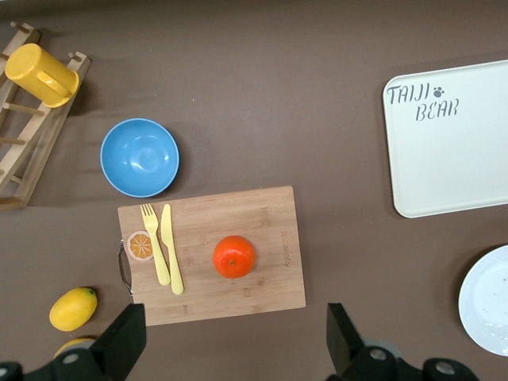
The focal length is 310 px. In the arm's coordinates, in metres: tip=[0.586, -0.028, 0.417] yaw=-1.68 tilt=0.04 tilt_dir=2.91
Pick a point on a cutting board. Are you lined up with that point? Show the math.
Cutting board: at (259, 214)
Where the gripper would land: (252, 199)
Offset right in the image ≈ 0.013 m
Offset up in the image ≈ -0.029 m
Image right, in the arm's axes = (cos(yaw), sin(yaw)) = (cos(-1.68), sin(-1.68)) = (-0.109, -0.994)
Image up, in the arm's axes = (-sin(yaw), cos(yaw)) = (0.994, -0.109)
Move = offset right * image right + offset up * image up = 0.013 * (-0.109, -0.994) + (-0.029) * (0.994, -0.109) = (-0.030, -0.010) m
Target = tip + move = (0.586, -0.028) + (-0.030, -0.010) = (0.556, -0.038) m
Length of the move = sqrt((-0.030)^2 + (-0.010)^2) = 0.032 m
Lined up (within 0.02 m)? 0.032 >= 0.02, so no
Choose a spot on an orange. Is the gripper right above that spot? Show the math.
Orange: at (233, 253)
Where the gripper would land: (252, 199)
Offset right in the image ≈ -0.033 m
Offset up in the image ≈ -0.084 m
Image right, in the arm's axes = (cos(yaw), sin(yaw)) = (cos(-1.68), sin(-1.68)) = (-0.109, -0.994)
Image up, in the arm's axes = (-sin(yaw), cos(yaw)) = (0.994, -0.109)
Move = offset right * image right + offset up * image up = -0.033 * (-0.109, -0.994) + (-0.084) * (0.994, -0.109) = (-0.080, 0.042) m
Target = tip + move = (0.586, -0.028) + (-0.080, 0.042) = (0.506, 0.014) m
Length of the move = sqrt((-0.080)^2 + 0.042^2) = 0.090 m
Lined up (within 0.02 m)? 0.090 >= 0.02, so no
